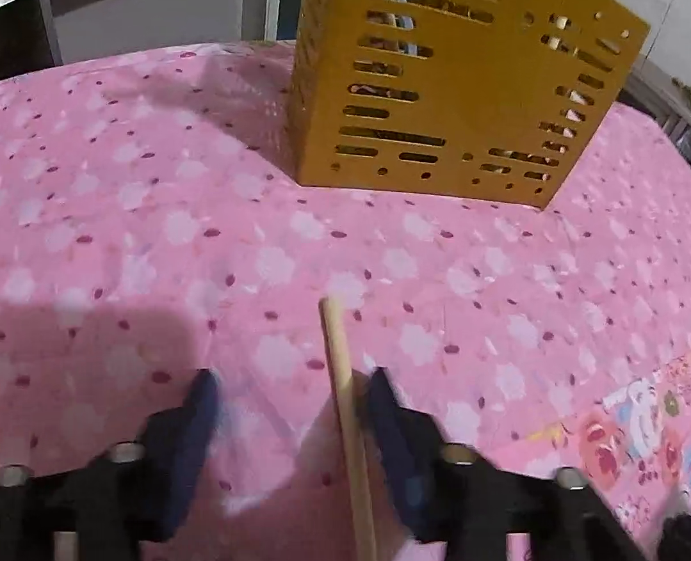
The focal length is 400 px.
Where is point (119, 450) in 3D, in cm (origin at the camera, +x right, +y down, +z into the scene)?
(-4.9, 3.8, 7.2)

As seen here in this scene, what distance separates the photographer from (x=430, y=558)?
0.103 metres

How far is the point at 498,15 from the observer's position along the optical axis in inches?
4.63

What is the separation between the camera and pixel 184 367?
0.394 feet

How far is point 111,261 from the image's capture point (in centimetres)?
13.4

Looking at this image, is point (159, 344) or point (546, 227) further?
point (546, 227)

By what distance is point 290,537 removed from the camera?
9.9cm

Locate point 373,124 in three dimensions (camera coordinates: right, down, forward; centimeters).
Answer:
(1.3, -6.5, 15.8)

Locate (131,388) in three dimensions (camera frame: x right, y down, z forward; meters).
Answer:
(-0.068, 0.036, 0.111)

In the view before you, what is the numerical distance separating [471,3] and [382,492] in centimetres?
17.0

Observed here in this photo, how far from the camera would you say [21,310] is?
0.113 m

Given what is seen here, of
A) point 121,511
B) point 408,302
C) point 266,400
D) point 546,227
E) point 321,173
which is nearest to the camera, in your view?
point 121,511

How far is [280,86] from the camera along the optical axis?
222mm

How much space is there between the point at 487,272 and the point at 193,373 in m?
0.131

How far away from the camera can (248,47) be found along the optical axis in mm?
245

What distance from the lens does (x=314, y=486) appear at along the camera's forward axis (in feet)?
0.360

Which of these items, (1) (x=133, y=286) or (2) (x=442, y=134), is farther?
(2) (x=442, y=134)

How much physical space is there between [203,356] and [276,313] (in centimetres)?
3.0

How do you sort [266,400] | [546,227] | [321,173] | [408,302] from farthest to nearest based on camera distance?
[546,227], [321,173], [408,302], [266,400]

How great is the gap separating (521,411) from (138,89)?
0.264 metres

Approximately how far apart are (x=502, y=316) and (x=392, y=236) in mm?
60

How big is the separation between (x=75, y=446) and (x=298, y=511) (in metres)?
0.073

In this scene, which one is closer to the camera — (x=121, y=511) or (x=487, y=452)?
(x=121, y=511)
